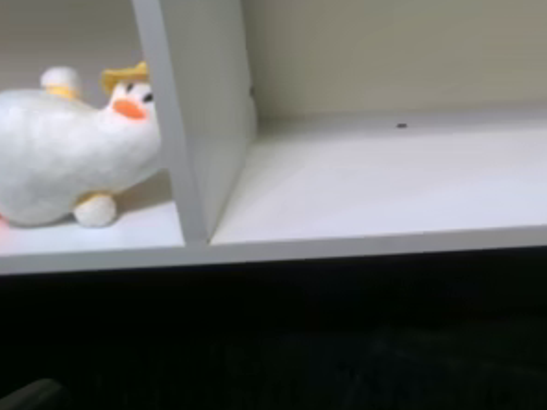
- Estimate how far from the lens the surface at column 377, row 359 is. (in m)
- About 0.353 m.
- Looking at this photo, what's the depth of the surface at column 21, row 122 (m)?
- About 0.340 m.
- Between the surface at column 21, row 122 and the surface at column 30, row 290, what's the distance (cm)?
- About 18.4 cm.
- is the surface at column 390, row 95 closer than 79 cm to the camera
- Yes.
